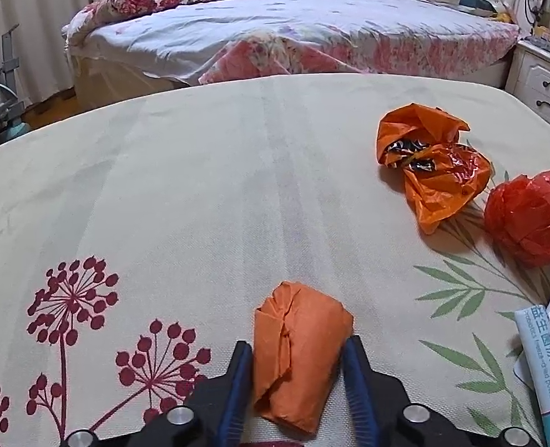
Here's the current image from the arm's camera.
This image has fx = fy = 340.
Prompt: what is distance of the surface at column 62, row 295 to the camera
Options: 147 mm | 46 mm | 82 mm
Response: 147 mm

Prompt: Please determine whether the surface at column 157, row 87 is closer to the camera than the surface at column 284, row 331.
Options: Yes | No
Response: No

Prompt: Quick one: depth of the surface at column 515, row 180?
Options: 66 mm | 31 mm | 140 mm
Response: 140 mm

